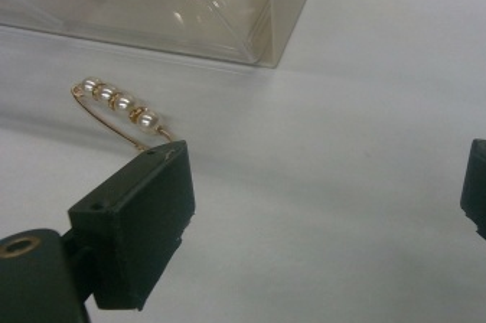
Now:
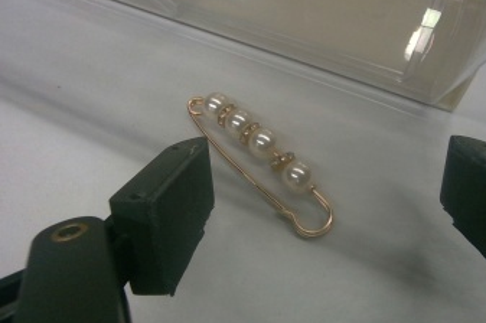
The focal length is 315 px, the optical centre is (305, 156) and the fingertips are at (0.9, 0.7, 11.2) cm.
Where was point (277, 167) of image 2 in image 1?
[133, 119]
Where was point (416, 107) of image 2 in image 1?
[247, 69]
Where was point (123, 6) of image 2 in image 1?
[23, 30]
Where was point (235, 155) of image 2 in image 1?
[107, 118]
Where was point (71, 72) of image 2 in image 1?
out of view
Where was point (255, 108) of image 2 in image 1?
[124, 85]
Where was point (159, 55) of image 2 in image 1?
[51, 60]
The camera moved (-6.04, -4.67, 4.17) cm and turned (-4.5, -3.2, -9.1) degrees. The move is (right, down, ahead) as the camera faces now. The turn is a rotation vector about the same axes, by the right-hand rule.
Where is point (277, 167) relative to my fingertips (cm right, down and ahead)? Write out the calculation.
Same point in image 1: (133, 119)
Lens distortion: small
Without the rotation = (133, 119) rotated by (4.5, 3.2, 9.1) degrees = (162, 70)
Parallax in x = 162 - 277 = -115 px
Pixels from centre = 162 - 305 = -143 px
Depth = (focal length · move right - pixels from centre · move ahead) / parallax = (315 · (-6.04) - (-143) · 4.17) / (-115) = (-1902.6 - (-596.31)) / (-115) = -1306.29 / (-115) = 11.4 cm
Right of the camera = (x - centre x) · depth / focal length = (277 - 305) · 11.4 / 315 = -1.0 cm
Down from the camera = (y - centre y) · depth / focal length = (167 - 156) · 11.4 / 315 = 0.4 cm
From the fingertips = (right, down, depth) - fingertips = (-1.0, 0.4, 11.4) - (0.9, 0.7, 11.2) = (-1.9, -0.3, 0.2) cm
Would the fingertips close on that exact spot? yes
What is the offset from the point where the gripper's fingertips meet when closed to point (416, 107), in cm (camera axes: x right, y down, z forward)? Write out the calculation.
Same point in image 1: (247, 69)
Lens distortion: small
Without the rotation = (247, 69) rotated by (4.5, 3.2, 9.1) degrees = (280, 36)
Parallax in x = 280 - 416 = -136 px
Pixels from centre = 280 - 305 = -25 px
Depth = (focal length · move right - pixels from centre · move ahead) / parallax = (315 · (-6.04) - (-25) · 4.17) / (-136) = (-1902.6 - (-104.25)) / (-136) = -1798.35 / (-136) = 13.2 cm
Right of the camera = (x - centre x) · depth / focal length = (416 - 305) · 13.2 / 315 = 4.7 cm
Down from the camera = (y - centre y) · depth / focal length = (107 - 156) · 13.2 / 315 = -2.1 cm
From the fingertips = (right, down, depth) - fingertips = (4.7, -2.1, 13.2) - (0.9, 0.7, 11.2) = (3.8, -2.8, 2.0) cm
Would the fingertips close on that exact spot? no
